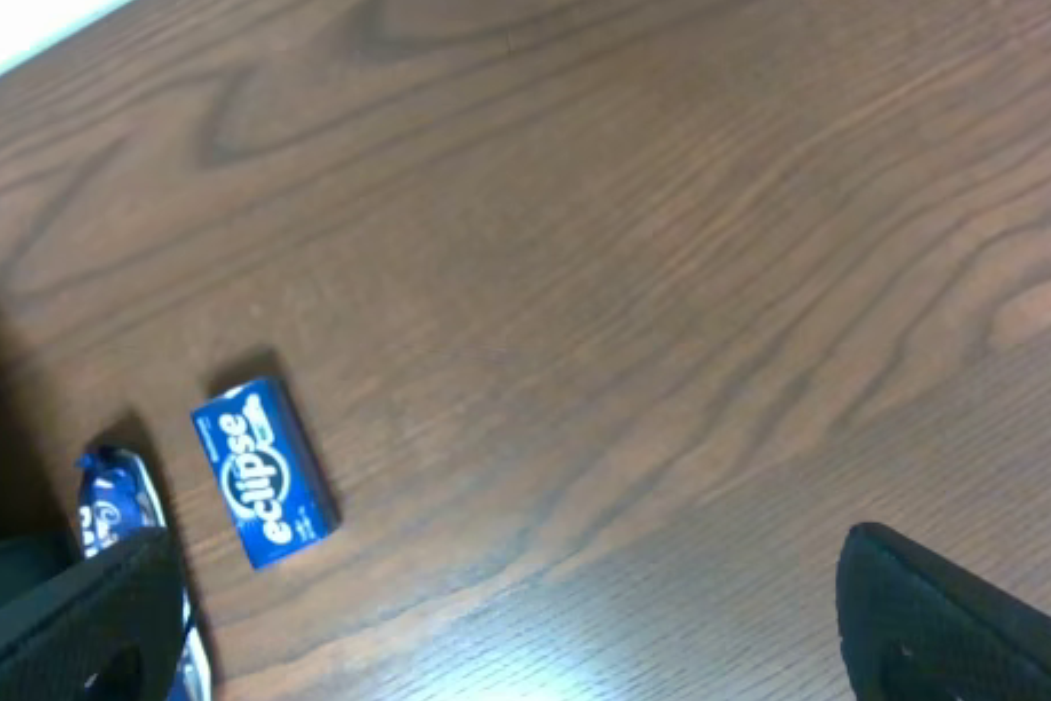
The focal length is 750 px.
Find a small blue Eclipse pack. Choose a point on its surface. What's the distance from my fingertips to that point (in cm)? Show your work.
Where the fingertips would meet: at (497, 585), depth ≈ 9.5 cm
Small blue Eclipse pack: at (264, 466), depth ≈ 32.9 cm
Ahead = object depth − fingertip depth = 32.9 − 9.5 = 23.4 cm
Right of the fingertips ≈ -10.4 cm
Down from the fingertips ≈ 3.3 cm
Total distance = √(ahead² + right² + down²) = √(23.4² + (-10.4)² + 3.3²) = 25.8 cm
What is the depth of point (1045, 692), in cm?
5.9
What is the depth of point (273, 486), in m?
0.328
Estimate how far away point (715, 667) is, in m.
0.325
